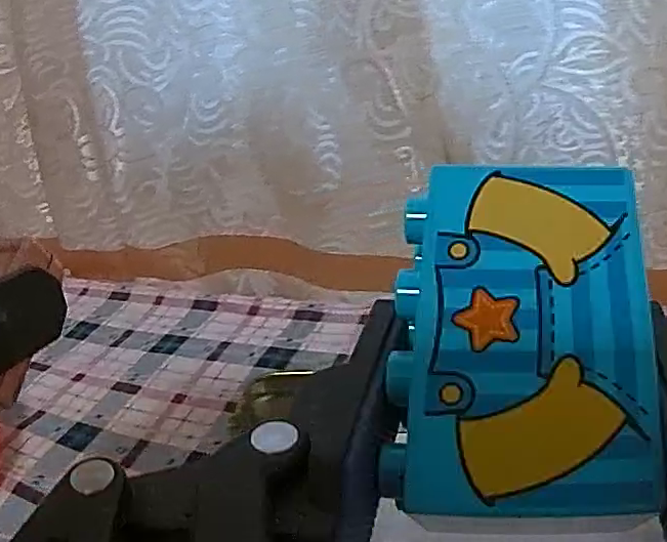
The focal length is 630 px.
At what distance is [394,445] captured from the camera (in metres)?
0.094

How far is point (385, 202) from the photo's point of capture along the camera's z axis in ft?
1.403

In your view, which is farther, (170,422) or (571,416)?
(170,422)

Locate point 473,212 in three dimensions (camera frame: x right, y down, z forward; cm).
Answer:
(2.5, -1.0, 10.8)

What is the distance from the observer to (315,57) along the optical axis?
39.7cm

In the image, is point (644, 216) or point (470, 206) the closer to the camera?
point (470, 206)

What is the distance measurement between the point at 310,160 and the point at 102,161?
182mm

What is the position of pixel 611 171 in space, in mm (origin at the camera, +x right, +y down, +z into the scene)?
(50, -18, 106)

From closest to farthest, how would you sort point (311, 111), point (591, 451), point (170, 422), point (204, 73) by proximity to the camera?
1. point (591, 451)
2. point (170, 422)
3. point (311, 111)
4. point (204, 73)

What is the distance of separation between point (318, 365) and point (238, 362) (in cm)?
5.5

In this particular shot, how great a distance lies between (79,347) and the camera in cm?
44.3

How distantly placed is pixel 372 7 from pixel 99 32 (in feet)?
0.704

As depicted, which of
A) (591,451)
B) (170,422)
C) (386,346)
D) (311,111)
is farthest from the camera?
(311,111)

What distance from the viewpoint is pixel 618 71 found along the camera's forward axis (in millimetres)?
328

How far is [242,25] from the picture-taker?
440 millimetres

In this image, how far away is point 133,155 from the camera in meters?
0.477

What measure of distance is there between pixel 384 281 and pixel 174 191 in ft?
0.599

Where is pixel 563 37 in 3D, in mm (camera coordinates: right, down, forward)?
(131, -136, 331)

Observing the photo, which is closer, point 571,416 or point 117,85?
point 571,416

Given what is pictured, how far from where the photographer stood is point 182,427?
0.355 meters

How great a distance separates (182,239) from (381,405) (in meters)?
0.439

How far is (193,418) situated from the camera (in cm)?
36.3

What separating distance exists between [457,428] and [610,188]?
0.052 meters
